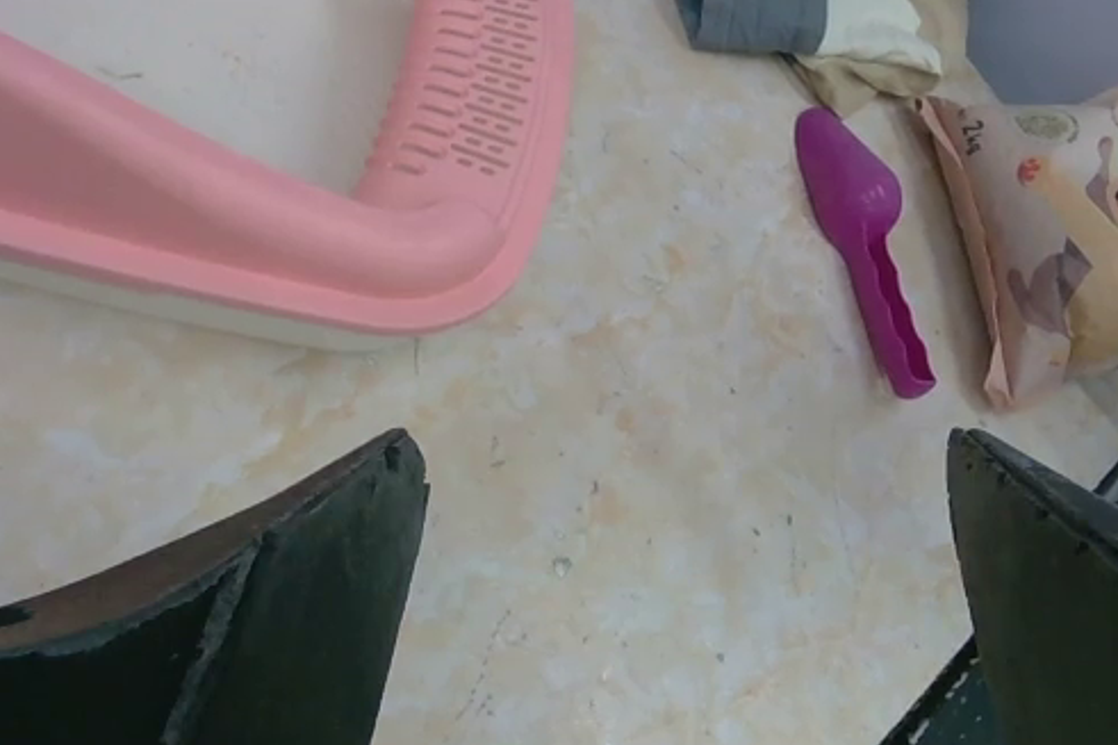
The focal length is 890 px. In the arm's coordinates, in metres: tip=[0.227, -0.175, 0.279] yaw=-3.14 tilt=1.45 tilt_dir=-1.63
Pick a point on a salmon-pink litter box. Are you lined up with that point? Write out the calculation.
Salmon-pink litter box: pixel (256, 30)
Going straight down, the gripper lands at: (403, 706)
Gap right in the picture ≈ -0.133 m
Gap up in the picture ≈ 0.311 m
Picture right, in the arm's axes = (cos(yaw), sin(yaw)) = (cos(-3.14), sin(-3.14)) = (-1.000, -0.002)
Picture up, in the arm's axes = (-sin(yaw), cos(yaw)) = (0.002, -1.000)
Move = gap right * picture right + gap up * picture up = -0.133 * (-1.000, -0.002) + 0.311 * (0.002, -1.000) = (0.134, -0.311) m
Goal = tip + move = (0.227, -0.175) + (0.134, -0.311) = (0.361, -0.486) m
Length of the move = sqrt(0.134^2 + (-0.311)^2) = 0.339 m
Lined up (within 0.02 m)? 0.339 >= 0.02, so no
